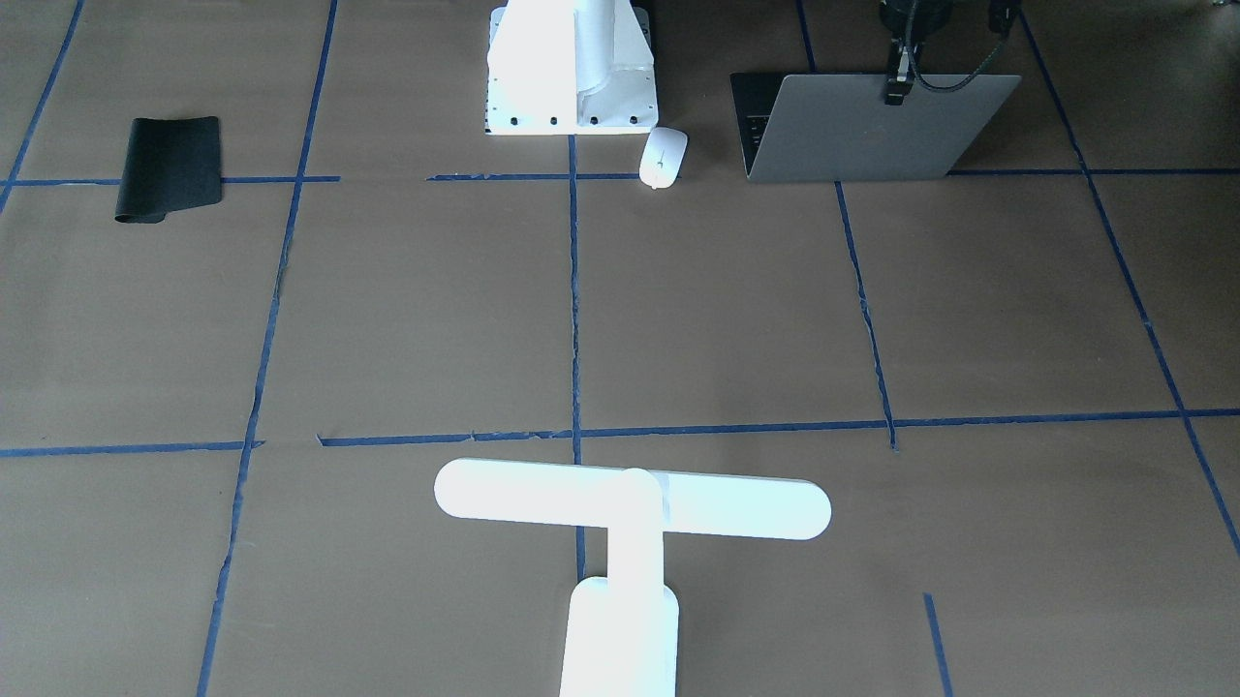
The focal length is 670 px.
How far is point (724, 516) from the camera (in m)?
0.463
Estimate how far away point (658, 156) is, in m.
0.992
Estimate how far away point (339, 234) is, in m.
0.935
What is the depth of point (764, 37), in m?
1.131
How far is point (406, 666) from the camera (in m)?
0.722
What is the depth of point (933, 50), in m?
1.137
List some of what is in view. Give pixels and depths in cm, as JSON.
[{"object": "black mouse pad", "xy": [170, 164], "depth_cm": 97.8}, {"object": "white computer mouse", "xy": [663, 154], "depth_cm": 99.2}, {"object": "white desk lamp", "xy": [621, 631], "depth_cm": 42.3}]
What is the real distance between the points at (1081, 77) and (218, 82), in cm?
140.9
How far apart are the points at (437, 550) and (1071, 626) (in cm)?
73.5
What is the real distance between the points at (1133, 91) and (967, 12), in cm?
30.5
